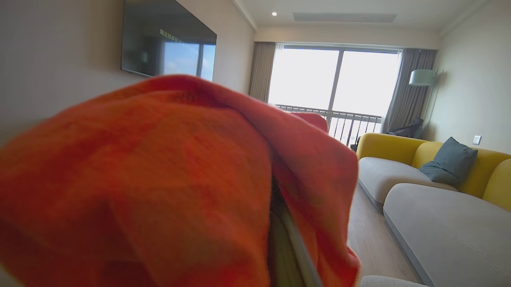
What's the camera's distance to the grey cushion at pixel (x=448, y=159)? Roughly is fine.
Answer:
147 cm
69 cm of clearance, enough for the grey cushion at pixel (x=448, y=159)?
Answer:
yes
